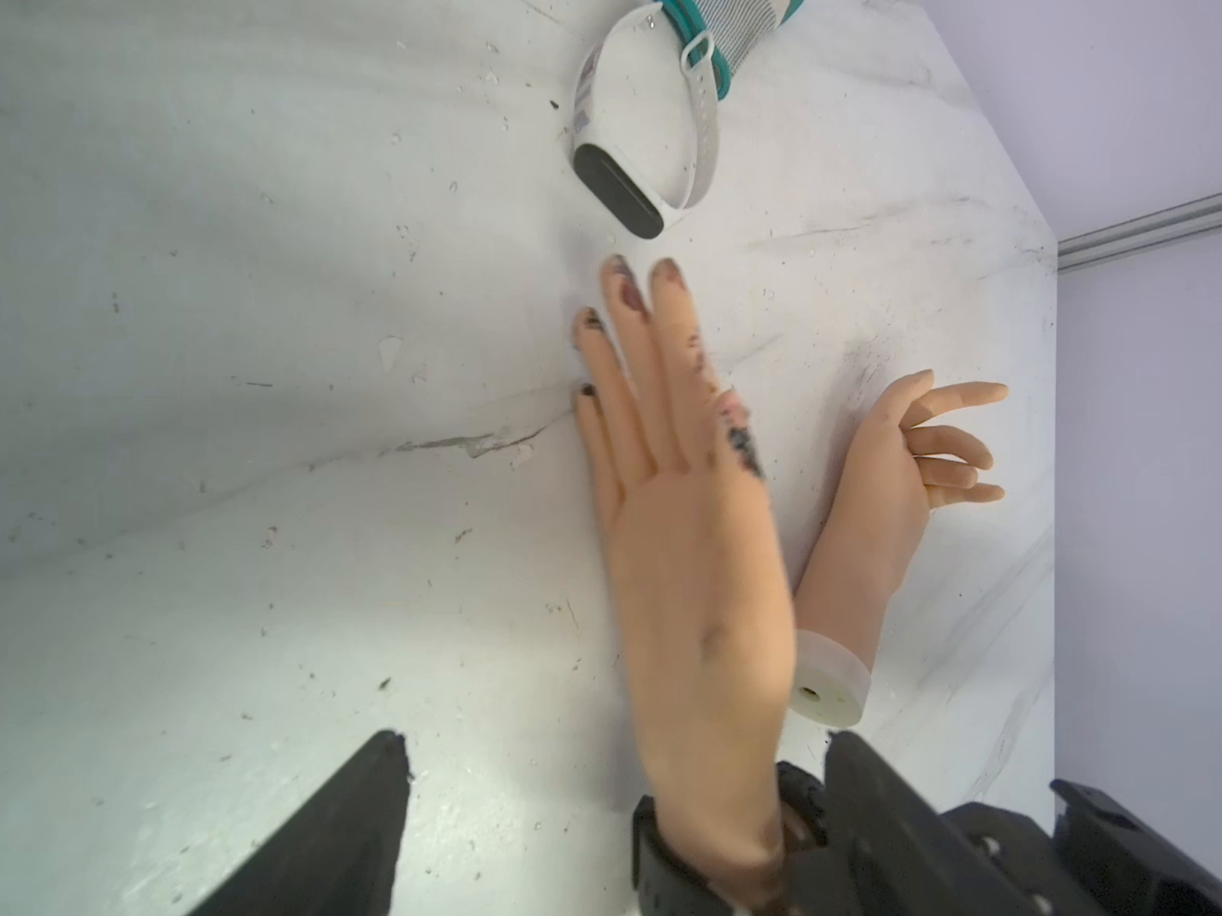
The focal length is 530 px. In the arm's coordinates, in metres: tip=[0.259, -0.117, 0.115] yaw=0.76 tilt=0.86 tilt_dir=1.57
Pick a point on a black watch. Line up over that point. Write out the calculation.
Black watch: pixel (689, 905)
Spot straight below the gripper: (433, 656)
Gap right in the picture ≈ 0.059 m
Gap up in the picture ≈ -0.066 m
Picture right, in the arm's axes = (cos(yaw), sin(yaw)) = (cos(0.76), sin(0.76)) = (0.725, 0.689)
Picture up, in the arm's axes = (-sin(yaw), cos(yaw)) = (-0.689, 0.725)
Move = gap right * picture right + gap up * picture up = 0.059 * (0.725, 0.689) + (-0.066) * (-0.689, 0.725) = (0.088, -0.007) m
Target = tip + move = (0.259, -0.117) + (0.088, -0.007) = (0.347, -0.124) m
Length of the move = sqrt(0.088^2 + (-0.007)^2) = 0.088 m
Lined up already (within 0.02 m)? 0.088 >= 0.02, so no
